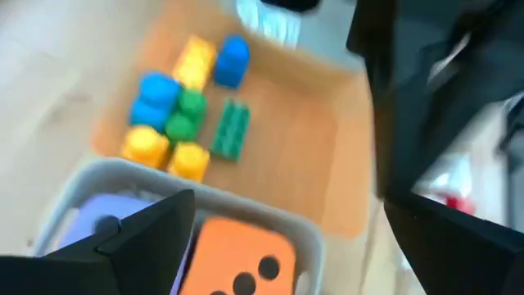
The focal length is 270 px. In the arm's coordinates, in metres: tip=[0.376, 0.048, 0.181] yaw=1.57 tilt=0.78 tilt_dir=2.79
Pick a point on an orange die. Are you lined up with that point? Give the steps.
Orange die: pixel (237, 263)
Going straight down, the gripper lands at: (238, 220)
Error right in the picture ~ 0.000 m
Error up in the picture ~ -0.028 m
Picture right, in the arm's axes = (cos(yaw), sin(yaw)) = (cos(1.57), sin(1.57)) = (0.001, 1.000)
Picture up, in the arm's axes = (-sin(yaw), cos(yaw)) = (-1.000, 0.001)
Move = error right * picture right + error up * picture up = 0.000 * (0.001, 1.000) + (-0.028) * (-1.000, 0.001) = (0.028, 0.000) m
New position = tip + move = (0.376, 0.048) + (0.028, 0.000) = (0.404, 0.048) m
Length of the move = sqrt(0.028**2 + 0.000**2) = 0.028 m
Lined up (within 0.02 m)? 0.028 >= 0.02, so no
